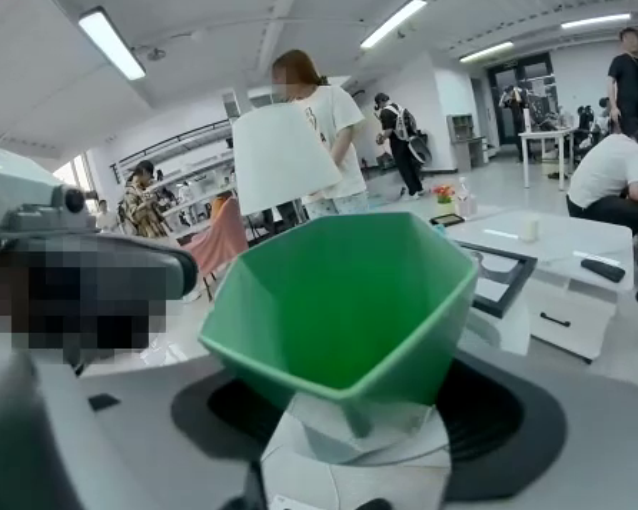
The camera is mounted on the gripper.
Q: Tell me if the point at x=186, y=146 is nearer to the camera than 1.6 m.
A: no
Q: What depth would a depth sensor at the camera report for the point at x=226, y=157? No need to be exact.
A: 3.0 m or so.
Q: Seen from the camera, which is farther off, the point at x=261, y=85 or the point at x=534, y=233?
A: The point at x=261, y=85 is more distant.
